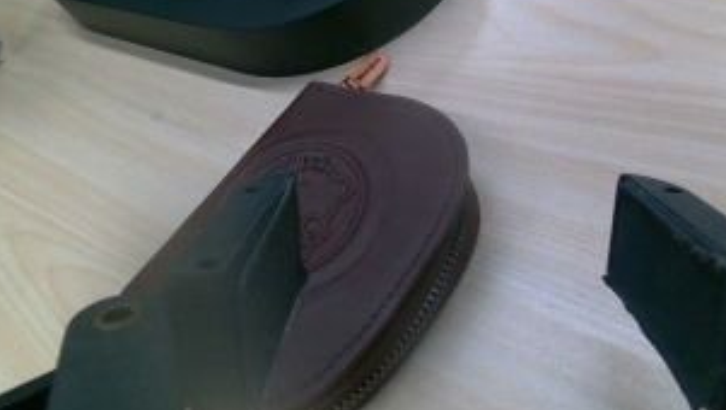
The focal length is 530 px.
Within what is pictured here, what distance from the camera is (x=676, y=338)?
0.257 feet

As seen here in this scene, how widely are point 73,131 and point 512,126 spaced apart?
0.737ft

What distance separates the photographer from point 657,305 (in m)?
0.083

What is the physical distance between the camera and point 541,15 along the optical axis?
20.5 centimetres

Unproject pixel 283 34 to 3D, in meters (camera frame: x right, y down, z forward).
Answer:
(-0.033, -0.071, 0.218)

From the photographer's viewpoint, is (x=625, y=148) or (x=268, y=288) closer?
(x=268, y=288)

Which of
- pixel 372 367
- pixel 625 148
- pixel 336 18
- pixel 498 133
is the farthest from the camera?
pixel 336 18

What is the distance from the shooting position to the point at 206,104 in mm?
252

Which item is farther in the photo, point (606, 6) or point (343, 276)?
point (606, 6)

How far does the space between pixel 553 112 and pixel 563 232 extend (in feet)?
0.158

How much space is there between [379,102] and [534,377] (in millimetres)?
97

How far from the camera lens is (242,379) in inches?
2.96

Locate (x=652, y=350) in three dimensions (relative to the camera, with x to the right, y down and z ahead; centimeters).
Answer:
(7.5, 3.8, 13.1)

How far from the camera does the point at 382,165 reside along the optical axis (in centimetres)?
16.1

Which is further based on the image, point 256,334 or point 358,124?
point 358,124

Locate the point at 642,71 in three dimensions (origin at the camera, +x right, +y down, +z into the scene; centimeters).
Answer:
(9.9, -4.7, 17.5)

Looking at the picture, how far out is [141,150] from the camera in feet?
0.823

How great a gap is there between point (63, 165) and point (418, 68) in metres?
0.180

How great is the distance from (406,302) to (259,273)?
6.7 centimetres

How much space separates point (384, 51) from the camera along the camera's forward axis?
0.228 m

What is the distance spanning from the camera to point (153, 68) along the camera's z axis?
11.25 inches

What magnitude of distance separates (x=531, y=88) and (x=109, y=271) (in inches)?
7.02

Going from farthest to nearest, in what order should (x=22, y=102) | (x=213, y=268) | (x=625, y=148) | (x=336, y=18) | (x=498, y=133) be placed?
(x=22, y=102) > (x=336, y=18) > (x=498, y=133) > (x=625, y=148) > (x=213, y=268)
